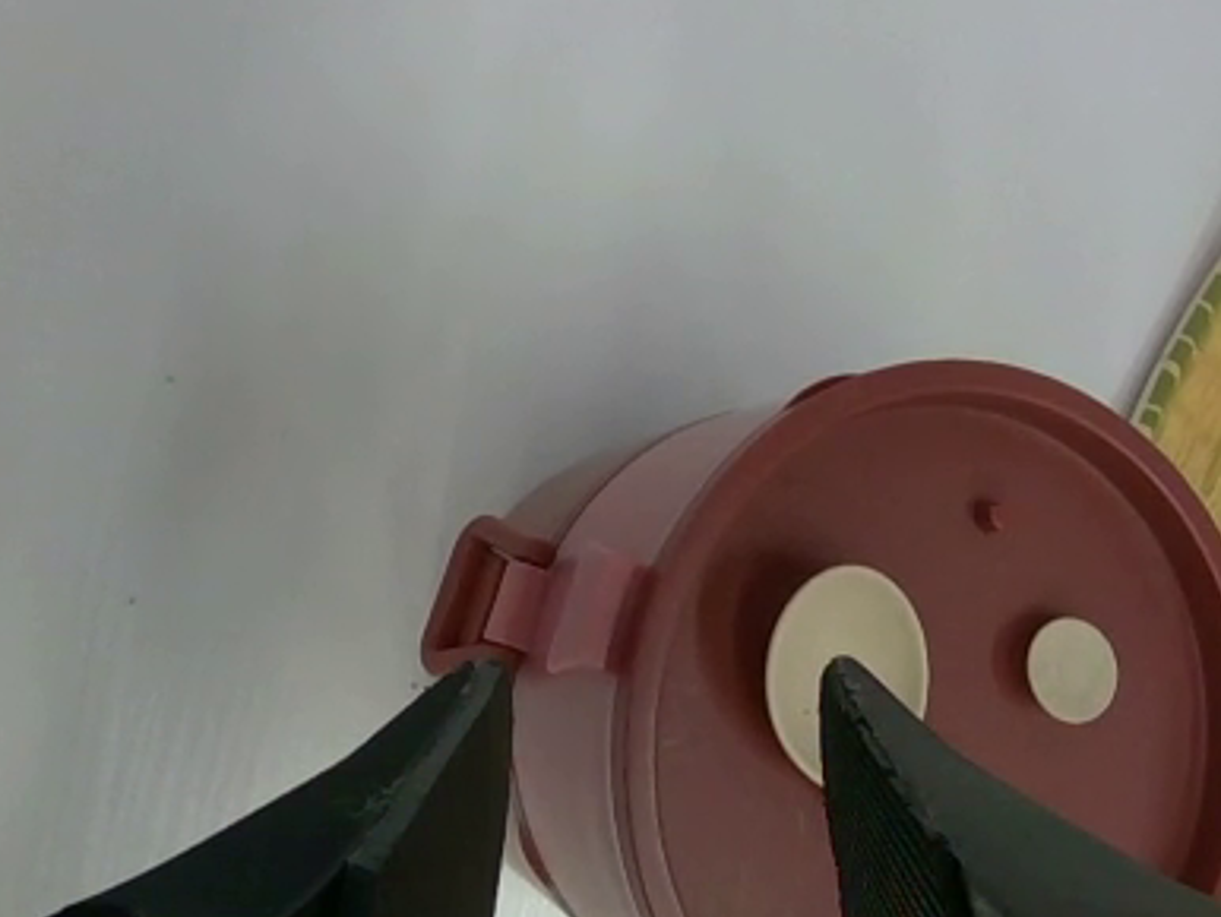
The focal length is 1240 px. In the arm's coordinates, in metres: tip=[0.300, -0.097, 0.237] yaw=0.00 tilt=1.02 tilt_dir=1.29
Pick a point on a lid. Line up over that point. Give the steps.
Lid: pixel (1064, 573)
Spot straight below the gripper: (352, 659)
Offset right in the picture ~ 0.117 m
Offset up in the picture ~ 0.018 m
Picture right, in the arm's axes = (cos(yaw), sin(yaw)) = (cos(0.00), sin(0.00)) = (1.000, 0.000)
Picture up, in the arm's axes = (-sin(yaw), cos(yaw)) = (0.000, 1.000)
Move = offset right * picture right + offset up * picture up = 0.117 * (1.000, 0.000) + 0.018 * (0.000, 1.000) = (0.117, 0.018) m
Goal = tip + move = (0.300, -0.097) + (0.117, 0.018) = (0.417, -0.079) m
Distance to move = sqrt(0.117**2 + 0.018**2) = 0.118 m
Lined up before moving (within 0.02 m)? 0.118 >= 0.02, so no
